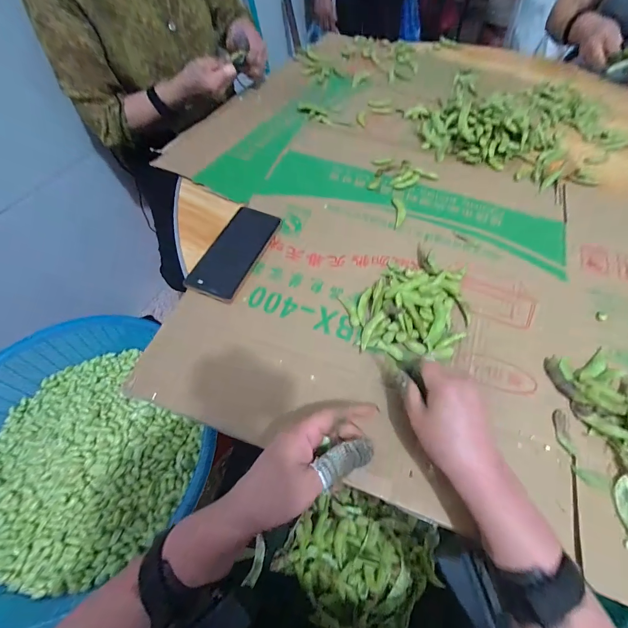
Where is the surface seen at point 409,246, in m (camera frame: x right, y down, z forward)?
(0.145, -0.102, 0.485)

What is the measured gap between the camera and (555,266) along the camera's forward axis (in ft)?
1.56

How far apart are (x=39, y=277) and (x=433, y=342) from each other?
0.80m

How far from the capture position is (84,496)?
407mm

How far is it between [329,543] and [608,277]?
561 millimetres

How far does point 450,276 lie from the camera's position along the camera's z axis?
435mm

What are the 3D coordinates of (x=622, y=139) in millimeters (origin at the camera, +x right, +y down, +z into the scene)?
(601, -341, 623)

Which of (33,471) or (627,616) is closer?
(33,471)

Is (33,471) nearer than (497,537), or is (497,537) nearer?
(497,537)

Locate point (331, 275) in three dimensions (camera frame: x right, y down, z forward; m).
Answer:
(0.025, -0.056, 0.457)

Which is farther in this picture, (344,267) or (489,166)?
(489,166)

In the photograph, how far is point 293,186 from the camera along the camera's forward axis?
0.54 m

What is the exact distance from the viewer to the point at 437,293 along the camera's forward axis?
1.425 ft

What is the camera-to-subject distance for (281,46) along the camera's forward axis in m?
1.27

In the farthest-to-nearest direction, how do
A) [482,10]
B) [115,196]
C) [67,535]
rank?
[482,10] > [115,196] > [67,535]

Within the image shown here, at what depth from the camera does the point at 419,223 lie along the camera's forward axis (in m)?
0.51

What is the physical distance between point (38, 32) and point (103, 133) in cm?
17.1

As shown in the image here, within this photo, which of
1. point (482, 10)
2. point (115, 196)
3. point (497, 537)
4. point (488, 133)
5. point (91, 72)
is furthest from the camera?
point (482, 10)

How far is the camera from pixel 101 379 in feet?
1.83

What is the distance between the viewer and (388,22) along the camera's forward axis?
1358 millimetres

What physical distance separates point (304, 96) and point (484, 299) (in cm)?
56.9

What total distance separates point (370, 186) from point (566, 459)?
1.506 feet

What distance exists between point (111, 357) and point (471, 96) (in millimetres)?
916
